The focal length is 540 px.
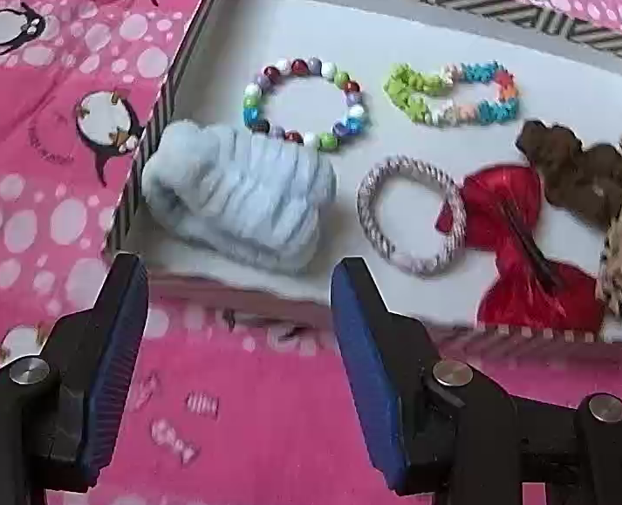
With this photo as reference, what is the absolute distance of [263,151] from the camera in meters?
0.230

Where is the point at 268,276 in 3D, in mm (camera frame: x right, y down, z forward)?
(-19, 11, 244)

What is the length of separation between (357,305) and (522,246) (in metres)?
0.173

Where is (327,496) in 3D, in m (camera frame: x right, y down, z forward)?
(0.010, 0.102, 0.208)

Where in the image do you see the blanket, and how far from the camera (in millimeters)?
[35,133], 255 millimeters

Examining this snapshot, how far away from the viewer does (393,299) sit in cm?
24.9

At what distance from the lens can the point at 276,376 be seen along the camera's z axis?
0.228m

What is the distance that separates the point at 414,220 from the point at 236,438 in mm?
135

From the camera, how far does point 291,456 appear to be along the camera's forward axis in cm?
21.4

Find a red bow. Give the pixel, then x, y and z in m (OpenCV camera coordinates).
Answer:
(528, 247), at (0.106, 0.001, 0.249)

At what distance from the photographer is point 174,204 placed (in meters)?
0.228

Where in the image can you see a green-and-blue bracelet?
(454, 94)

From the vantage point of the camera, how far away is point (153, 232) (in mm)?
239

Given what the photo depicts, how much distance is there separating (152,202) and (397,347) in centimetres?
15.9

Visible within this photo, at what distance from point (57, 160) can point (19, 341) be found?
0.320 ft

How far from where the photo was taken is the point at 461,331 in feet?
0.703

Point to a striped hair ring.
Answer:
(410, 216)

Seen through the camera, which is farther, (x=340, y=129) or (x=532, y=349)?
(x=340, y=129)

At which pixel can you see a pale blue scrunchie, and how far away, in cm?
(240, 194), 22.3 cm

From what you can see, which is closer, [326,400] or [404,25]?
[326,400]

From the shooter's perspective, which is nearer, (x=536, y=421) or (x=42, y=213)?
(x=536, y=421)

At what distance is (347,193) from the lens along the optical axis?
27.1cm

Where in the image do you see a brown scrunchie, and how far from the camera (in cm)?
(580, 168), 27.6 cm
